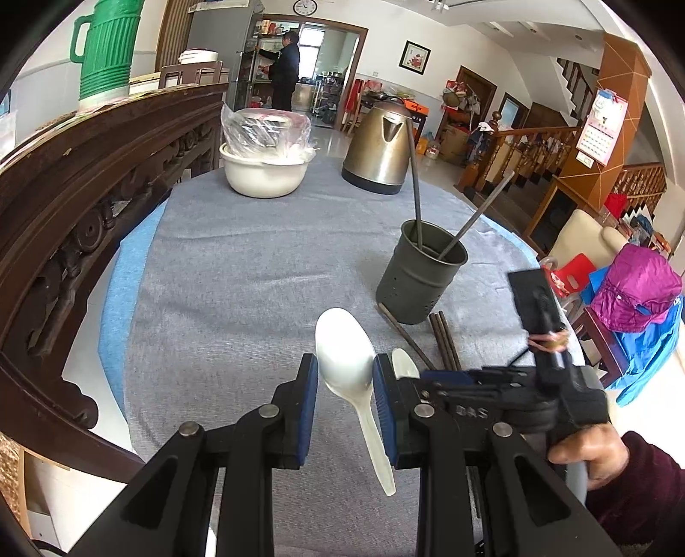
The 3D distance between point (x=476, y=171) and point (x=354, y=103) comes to 2.27 m.
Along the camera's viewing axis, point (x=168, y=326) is 0.23 m out.
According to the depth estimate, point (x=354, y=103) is 3.47 m from the camera.
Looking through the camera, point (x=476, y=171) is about 2.76 m away.
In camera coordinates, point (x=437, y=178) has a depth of 3.13 m.
